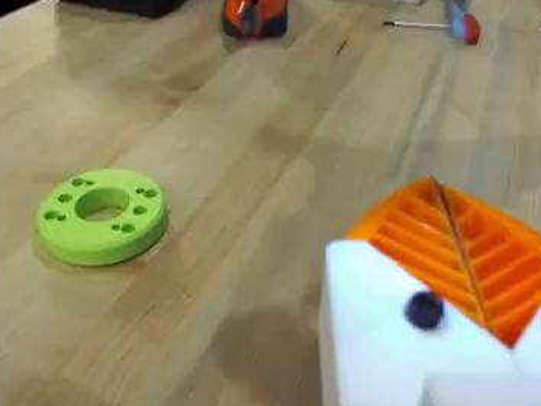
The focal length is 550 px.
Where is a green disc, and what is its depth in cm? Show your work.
Pixel: (101, 222)
Edges: (38, 233), (164, 201)
Span in pixels = sqrt((164 - 38)^2 + (233 - 201)^2) = 130 px
True span ≈ 8.6 cm
Distance from the camera = focal length * true span / span in pixels = 550 * 8.6 / 130 = 36.4 cm
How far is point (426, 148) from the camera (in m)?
0.52
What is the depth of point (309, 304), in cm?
36.2
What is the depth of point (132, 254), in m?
0.38
